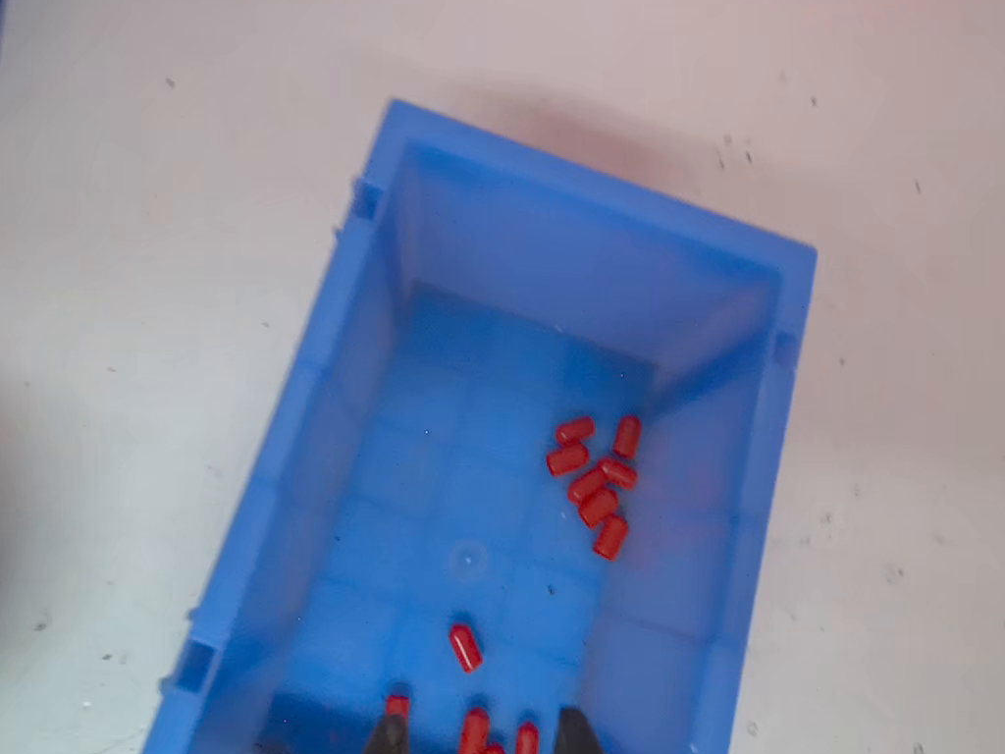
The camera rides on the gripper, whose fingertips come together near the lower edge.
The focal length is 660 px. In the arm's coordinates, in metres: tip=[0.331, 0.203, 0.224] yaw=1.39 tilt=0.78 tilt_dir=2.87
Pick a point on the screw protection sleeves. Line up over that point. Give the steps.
Screw protection sleeves: pixel (595, 487)
Where the gripper would land: (450, 647)
Error right in the picture: about 0.066 m
Error up in the picture: about 0.066 m
Picture right, in the arm's axes = (cos(yaw), sin(yaw)) = (cos(1.39), sin(1.39)) = (0.180, 0.984)
Picture up, in the arm's axes = (-sin(yaw), cos(yaw)) = (-0.984, 0.180)
Move = error right * picture right + error up * picture up = 0.066 * (0.180, 0.984) + 0.066 * (-0.984, 0.180) = (-0.053, 0.077) m
Target = tip + move = (0.331, 0.203) + (-0.053, 0.077) = (0.278, 0.280) m
Distance to move = sqrt((-0.053)^2 + 0.077^2) = 0.093 m
Lined up already (within 0.02 m)? 0.093 >= 0.02, so no
